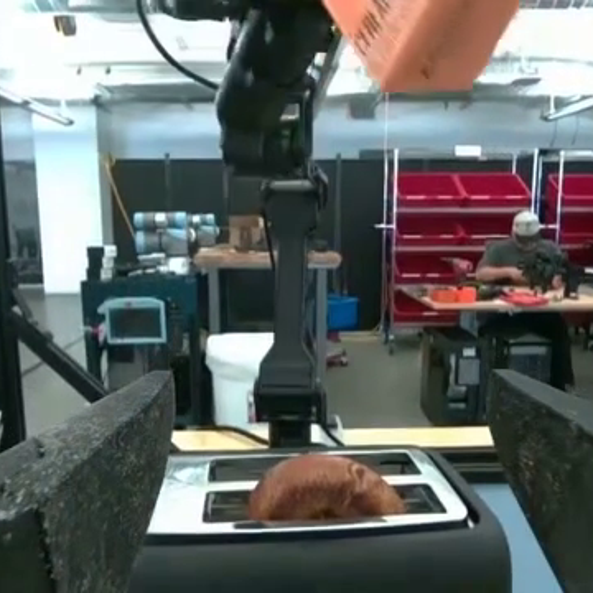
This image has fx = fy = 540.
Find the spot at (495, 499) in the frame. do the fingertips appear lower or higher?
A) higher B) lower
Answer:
A) higher
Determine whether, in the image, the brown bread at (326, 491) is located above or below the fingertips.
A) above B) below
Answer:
B) below
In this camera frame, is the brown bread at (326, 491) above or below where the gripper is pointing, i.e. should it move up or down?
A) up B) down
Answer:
B) down
